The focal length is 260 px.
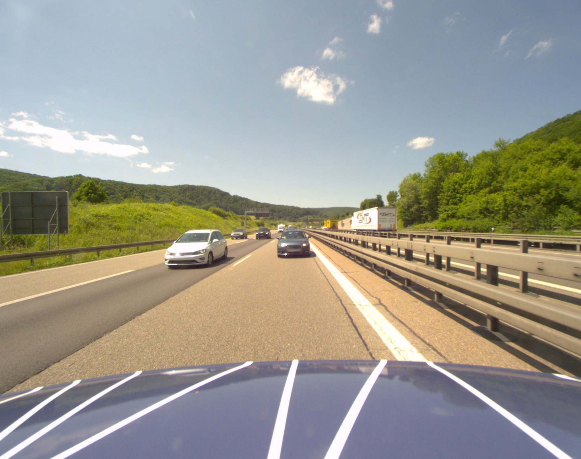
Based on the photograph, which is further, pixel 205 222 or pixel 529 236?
pixel 205 222

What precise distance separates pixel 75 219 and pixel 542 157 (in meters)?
44.7

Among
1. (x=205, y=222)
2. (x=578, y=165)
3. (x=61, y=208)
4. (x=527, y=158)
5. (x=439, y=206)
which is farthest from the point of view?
(x=205, y=222)

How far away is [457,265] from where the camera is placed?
382 centimetres

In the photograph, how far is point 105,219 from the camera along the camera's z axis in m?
25.0

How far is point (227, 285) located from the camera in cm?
777

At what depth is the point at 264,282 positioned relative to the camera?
26.2 feet

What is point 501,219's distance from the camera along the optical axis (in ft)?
95.3

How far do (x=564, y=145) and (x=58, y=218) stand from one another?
44.5 meters

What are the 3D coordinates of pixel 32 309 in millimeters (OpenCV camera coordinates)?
(-5827, 1815, 6035)

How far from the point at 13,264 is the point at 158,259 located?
19.2 feet

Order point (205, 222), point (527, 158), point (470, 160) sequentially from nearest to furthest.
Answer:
point (527, 158), point (470, 160), point (205, 222)

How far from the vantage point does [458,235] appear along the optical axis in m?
30.9

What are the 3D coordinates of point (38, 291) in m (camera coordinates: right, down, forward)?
(-7.64, 1.87, 8.08)

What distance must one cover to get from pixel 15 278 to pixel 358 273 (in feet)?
44.0

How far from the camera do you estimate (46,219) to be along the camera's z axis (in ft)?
49.1

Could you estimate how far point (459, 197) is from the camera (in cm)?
3744

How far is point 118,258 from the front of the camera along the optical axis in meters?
17.0

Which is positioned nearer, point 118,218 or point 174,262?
point 174,262

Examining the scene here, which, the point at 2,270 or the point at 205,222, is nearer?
the point at 2,270

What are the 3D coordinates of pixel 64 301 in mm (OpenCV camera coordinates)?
(-5579, 1780, 6584)

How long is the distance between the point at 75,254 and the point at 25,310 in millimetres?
10219

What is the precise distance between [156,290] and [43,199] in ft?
42.9
